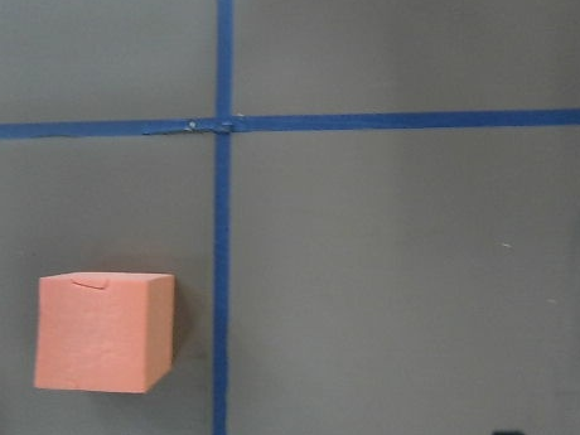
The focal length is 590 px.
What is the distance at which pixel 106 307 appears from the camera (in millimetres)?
306

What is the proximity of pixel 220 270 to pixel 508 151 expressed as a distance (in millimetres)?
191

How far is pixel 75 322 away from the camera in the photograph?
1.003 feet

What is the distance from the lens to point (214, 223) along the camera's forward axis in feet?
1.20

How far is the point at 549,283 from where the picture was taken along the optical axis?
0.36m

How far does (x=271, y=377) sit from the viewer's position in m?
0.36

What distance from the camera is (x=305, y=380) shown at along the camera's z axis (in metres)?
0.36

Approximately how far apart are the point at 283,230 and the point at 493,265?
130mm

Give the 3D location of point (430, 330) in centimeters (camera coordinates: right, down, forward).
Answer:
(8.6, 7.0, 36.1)

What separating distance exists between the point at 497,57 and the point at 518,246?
11.5 cm

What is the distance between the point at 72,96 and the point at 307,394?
9.38 inches

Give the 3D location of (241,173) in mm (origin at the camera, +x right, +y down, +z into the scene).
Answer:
(-30, -27, 365)

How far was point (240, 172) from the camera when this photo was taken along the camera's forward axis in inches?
14.37

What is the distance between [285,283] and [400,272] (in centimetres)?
7.1

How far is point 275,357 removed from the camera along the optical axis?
14.27 inches

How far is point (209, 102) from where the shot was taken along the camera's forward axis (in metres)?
0.37

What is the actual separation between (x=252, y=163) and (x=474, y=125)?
0.450 feet

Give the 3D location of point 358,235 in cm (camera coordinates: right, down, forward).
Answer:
(4.2, 1.1, 36.3)
